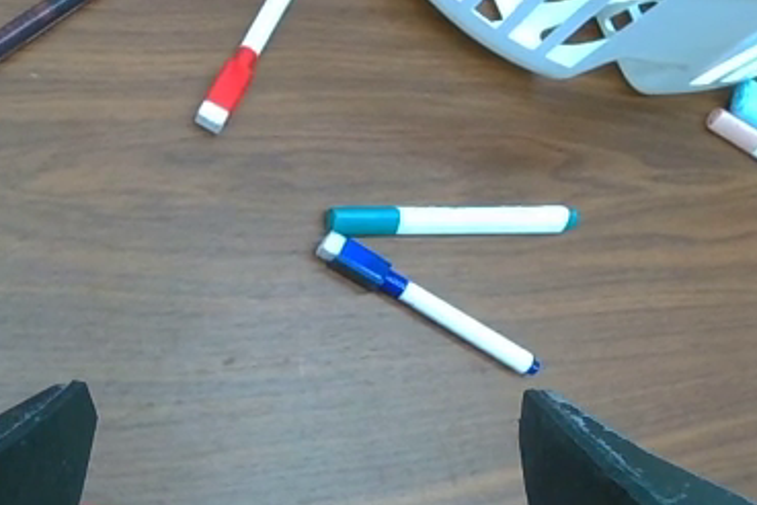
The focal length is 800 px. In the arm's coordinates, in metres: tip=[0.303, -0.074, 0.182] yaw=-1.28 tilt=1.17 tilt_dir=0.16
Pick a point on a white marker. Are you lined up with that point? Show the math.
White marker: pixel (226, 91)
Going straight down, the gripper lands at: (187, 467)
Gap right in the picture: about 0.005 m
Gap up in the picture: about 0.152 m
Picture right, in the arm's axes = (cos(yaw), sin(yaw)) = (cos(-1.28), sin(-1.28)) = (0.287, -0.958)
Picture up, in the arm's axes = (-sin(yaw), cos(yaw)) = (0.958, 0.287)
Move = gap right * picture right + gap up * picture up = 0.005 * (0.287, -0.958) + 0.152 * (0.958, 0.287) = (0.147, 0.039) m
New position = tip + move = (0.303, -0.074) + (0.147, 0.039) = (0.450, -0.035) m
Distance to move = sqrt(0.147^2 + 0.039^2) = 0.152 m
Lined up (within 0.02 m)? 0.152 >= 0.02, so no
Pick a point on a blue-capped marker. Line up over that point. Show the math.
Blue-capped marker: pixel (345, 255)
Going straight down, the gripper lands at: (187, 467)
Gap right in the picture: about 0.058 m
Gap up in the picture: about 0.086 m
Picture right, in the arm's axes = (cos(yaw), sin(yaw)) = (cos(-1.28), sin(-1.28)) = (0.287, -0.958)
Picture up, in the arm's axes = (-sin(yaw), cos(yaw)) = (0.958, 0.287)
Move = gap right * picture right + gap up * picture up = 0.058 * (0.287, -0.958) + 0.086 * (0.958, 0.287) = (0.099, -0.031) m
New position = tip + move = (0.303, -0.074) + (0.099, -0.031) = (0.402, -0.105) m
Distance to move = sqrt(0.099^2 + (-0.031)^2) = 0.104 m
Lined up to begin with (within 0.02 m)? 0.104 >= 0.02, so no
